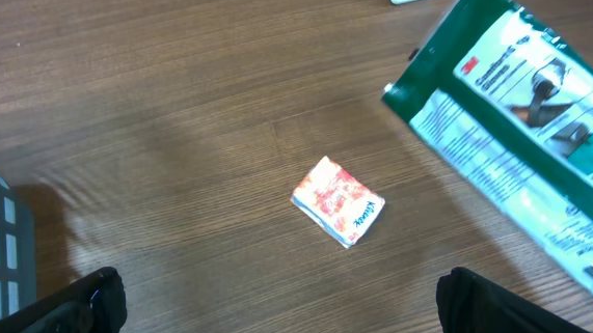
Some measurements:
Q: Tell me if the surface at (106, 327) is beyond 5 cm from the camera.
A: yep
Q: Is the surface at (414, 221) less than 20 cm from the camera?
A: nope
Q: Need the closer of the surface at (113, 316) and the surface at (181, 132) to the camera.
A: the surface at (113, 316)
Q: As seen in the photo, which lies farther from the camera: the surface at (43, 284) or the surface at (54, 0)?
A: the surface at (54, 0)
Q: So how far is the surface at (43, 284) from the surface at (54, 0)?
A: approximately 33.3 cm
Q: How far into the scene is the surface at (367, 125), counting from the camera?
A: approximately 37.6 cm
